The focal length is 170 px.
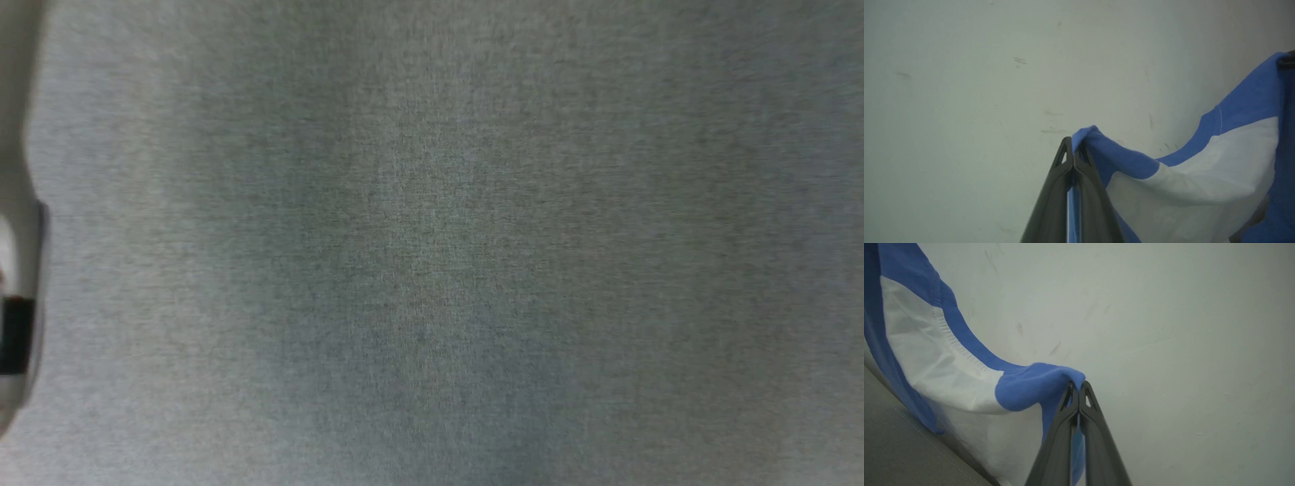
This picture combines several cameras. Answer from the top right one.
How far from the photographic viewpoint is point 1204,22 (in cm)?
26.6

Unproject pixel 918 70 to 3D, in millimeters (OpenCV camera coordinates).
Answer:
(-167, -62, 164)

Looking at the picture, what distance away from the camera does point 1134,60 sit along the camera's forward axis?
23.6 cm

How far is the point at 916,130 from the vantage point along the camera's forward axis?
0.566ft

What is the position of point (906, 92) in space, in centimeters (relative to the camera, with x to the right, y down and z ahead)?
(-18.2, -3.9, 16.4)

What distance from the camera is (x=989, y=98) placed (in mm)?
189

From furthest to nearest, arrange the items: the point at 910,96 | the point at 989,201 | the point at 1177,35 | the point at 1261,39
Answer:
the point at 1261,39
the point at 1177,35
the point at 989,201
the point at 910,96

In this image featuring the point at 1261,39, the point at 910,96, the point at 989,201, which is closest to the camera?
the point at 910,96

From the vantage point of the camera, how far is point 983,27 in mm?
175

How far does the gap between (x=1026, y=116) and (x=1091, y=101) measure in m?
0.088

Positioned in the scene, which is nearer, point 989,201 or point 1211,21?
point 989,201

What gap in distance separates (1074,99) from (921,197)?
0.216 m

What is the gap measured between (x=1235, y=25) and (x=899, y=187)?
22.47 inches

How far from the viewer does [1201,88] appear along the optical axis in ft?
0.929

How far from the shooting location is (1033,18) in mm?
189

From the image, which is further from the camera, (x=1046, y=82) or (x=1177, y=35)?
(x=1177, y=35)

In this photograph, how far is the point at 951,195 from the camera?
0.636 ft

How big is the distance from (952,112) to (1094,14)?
20.6cm

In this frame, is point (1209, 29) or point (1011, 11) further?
point (1209, 29)

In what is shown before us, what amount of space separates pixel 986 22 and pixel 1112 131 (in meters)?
0.203

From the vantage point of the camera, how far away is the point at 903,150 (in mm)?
172

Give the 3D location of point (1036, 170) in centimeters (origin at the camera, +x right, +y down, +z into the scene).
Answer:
(-5.7, 5.5, 22.0)

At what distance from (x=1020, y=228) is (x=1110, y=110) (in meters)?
0.209
